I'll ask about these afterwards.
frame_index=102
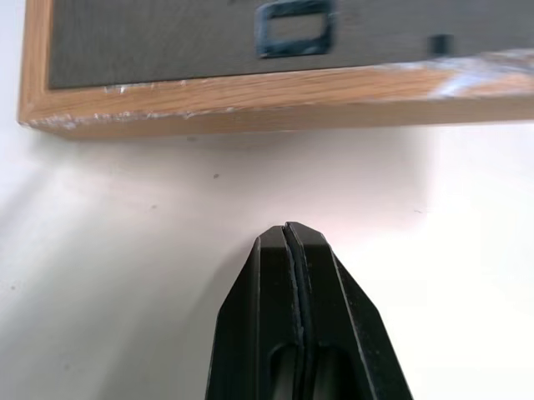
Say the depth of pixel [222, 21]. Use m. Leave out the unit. 0.089
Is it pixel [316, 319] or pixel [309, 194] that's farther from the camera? pixel [309, 194]
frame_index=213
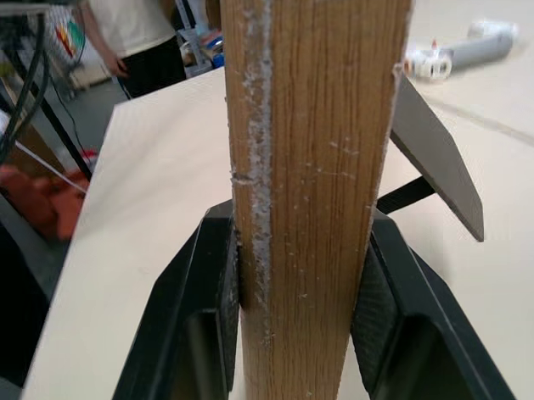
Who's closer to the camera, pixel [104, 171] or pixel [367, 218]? pixel [367, 218]
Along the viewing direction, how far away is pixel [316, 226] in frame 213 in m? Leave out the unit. 0.064
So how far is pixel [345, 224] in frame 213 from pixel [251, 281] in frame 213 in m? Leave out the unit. 0.024
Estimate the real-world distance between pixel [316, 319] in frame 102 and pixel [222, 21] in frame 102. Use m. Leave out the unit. 0.079
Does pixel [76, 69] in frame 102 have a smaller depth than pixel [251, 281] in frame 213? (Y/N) N
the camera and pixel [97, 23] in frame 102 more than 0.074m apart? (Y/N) Y
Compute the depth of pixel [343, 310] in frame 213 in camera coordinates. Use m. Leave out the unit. 0.074
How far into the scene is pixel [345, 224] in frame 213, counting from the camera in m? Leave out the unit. 0.064
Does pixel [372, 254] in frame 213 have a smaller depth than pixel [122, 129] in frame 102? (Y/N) Y
